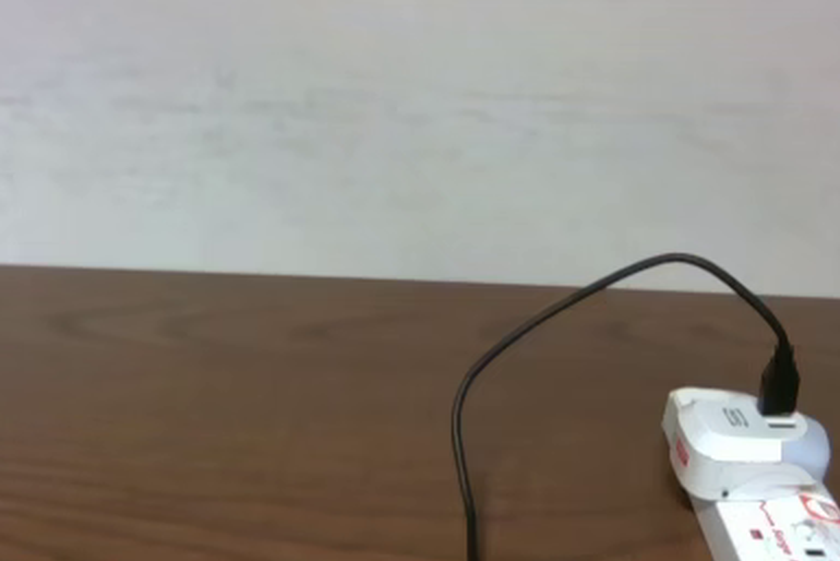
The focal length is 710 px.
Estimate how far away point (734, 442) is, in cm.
32.8
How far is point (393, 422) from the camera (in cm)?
42.6
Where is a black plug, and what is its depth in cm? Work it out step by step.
Pixel: (780, 387)
Endpoints: (780, 343), (780, 415)
Apparent span = 415 − 343 = 72 px
Real span ≈ 3.5 cm
Depth = focal length × real span / apparent span = 710 × 3.5 / 72 = 34.5 cm
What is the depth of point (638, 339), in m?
0.523
